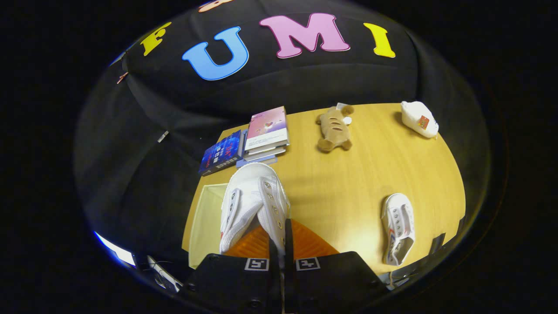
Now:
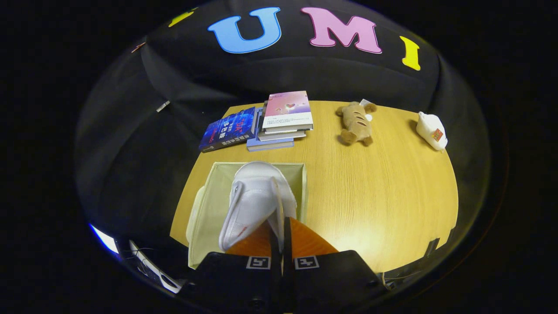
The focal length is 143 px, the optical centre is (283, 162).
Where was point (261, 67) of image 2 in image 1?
[240, 90]
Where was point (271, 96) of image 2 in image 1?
[253, 117]
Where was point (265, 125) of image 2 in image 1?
[247, 147]
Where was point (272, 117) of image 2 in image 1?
[253, 139]
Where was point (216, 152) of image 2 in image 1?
[213, 175]
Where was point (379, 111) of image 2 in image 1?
[360, 110]
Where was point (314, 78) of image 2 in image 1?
[291, 90]
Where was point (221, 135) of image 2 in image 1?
[215, 160]
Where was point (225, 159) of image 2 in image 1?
[220, 181]
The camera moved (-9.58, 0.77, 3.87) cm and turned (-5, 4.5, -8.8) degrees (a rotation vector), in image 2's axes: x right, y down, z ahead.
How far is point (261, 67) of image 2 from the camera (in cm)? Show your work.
Same point in image 1: (240, 90)
Lens distortion: too large to triangulate
Estimated depth ~ 53.8 cm
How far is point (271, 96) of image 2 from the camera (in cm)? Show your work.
Same point in image 1: (253, 117)
Lens distortion: too large to triangulate
Estimated depth ~ 55.6 cm
